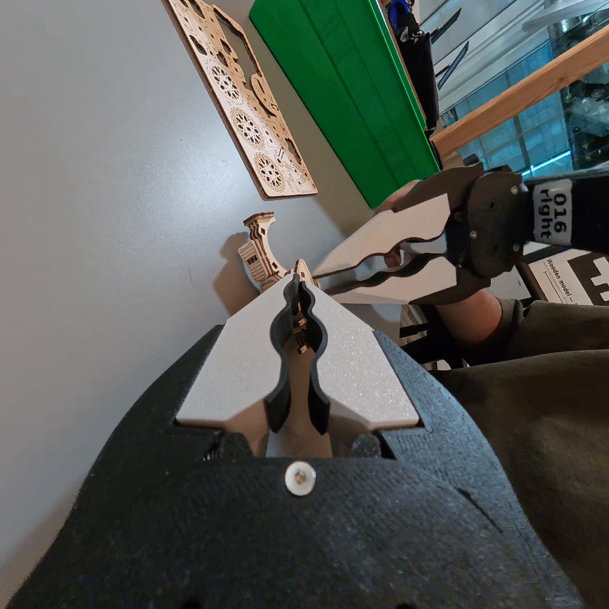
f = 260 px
<question>Point 1,456 and point 104,8: which of them is farther from the lens?</question>
<answer>point 104,8</answer>
<question>In this picture, how far from the camera is point 32,456, in cm? Leave out the unit.</question>
<answer>7.5</answer>
<question>Which is nearer to us in this shot, point 55,101 or point 446,120?</question>
<answer>point 55,101</answer>
<question>How far does point 104,171 lie from the point of view of this shot, in cm? Leave out the unit.</question>
<answer>11.4</answer>
<question>How far into the scene is point 575,534, counting from the camera, in cm? Leave out the unit.</question>
<answer>18.3</answer>
